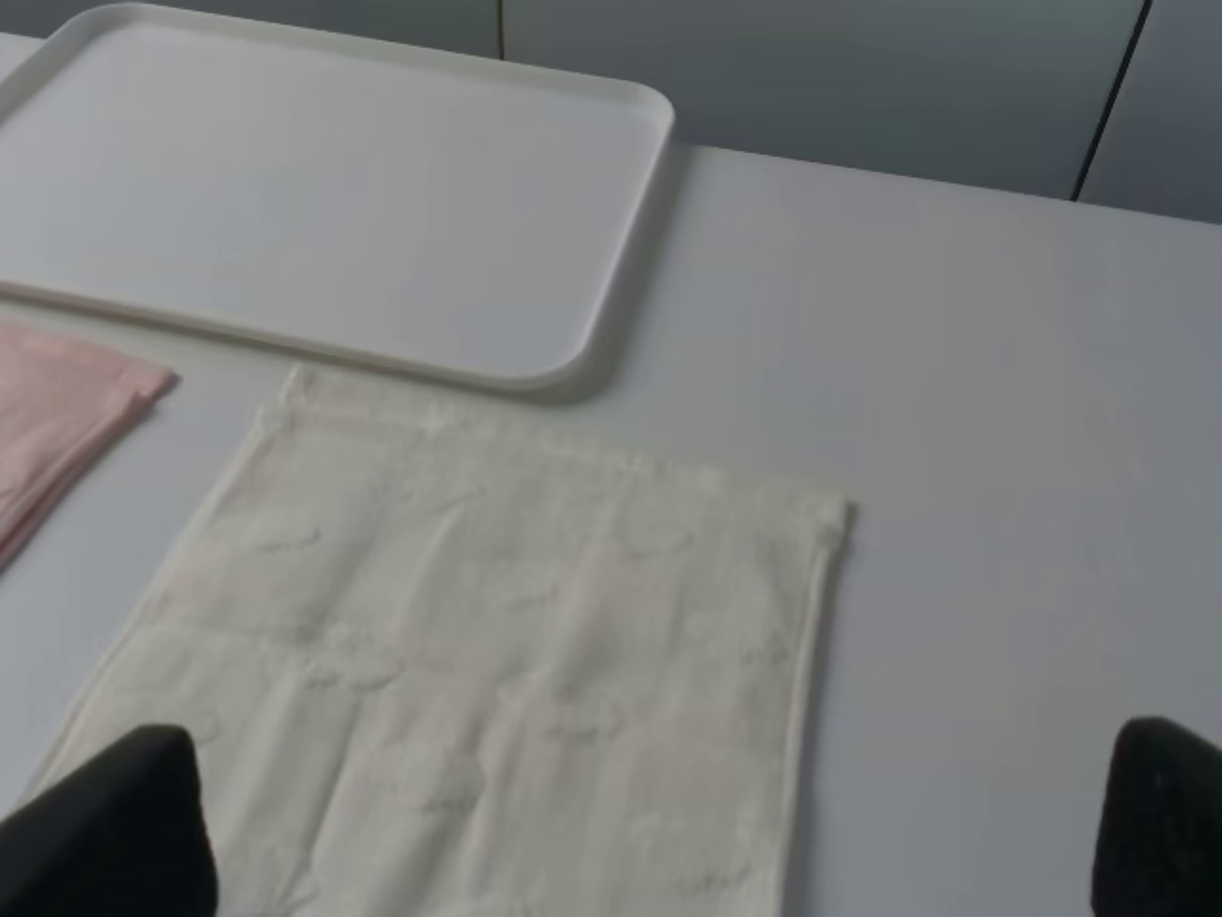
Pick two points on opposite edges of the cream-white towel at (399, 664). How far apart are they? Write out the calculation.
True size ≈ 24.4 cm
Edges: (136, 619), (798, 734)
Size in pixels = sqrt((798 - 136)^2 + (734 - 619)^2) = 672 px
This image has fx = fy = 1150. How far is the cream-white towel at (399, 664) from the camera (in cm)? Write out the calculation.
Depth = focal length * true size / size in pixels = 1150 * 24.4 / 672 = 41.8 cm
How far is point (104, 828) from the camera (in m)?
0.10
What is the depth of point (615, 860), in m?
0.37
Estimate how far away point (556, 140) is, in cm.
64.8
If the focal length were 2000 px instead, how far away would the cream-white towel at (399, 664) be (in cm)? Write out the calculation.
Depth = focal length * true size / size in pixels = 2000 * 24.4 / 672 = 72.6 cm
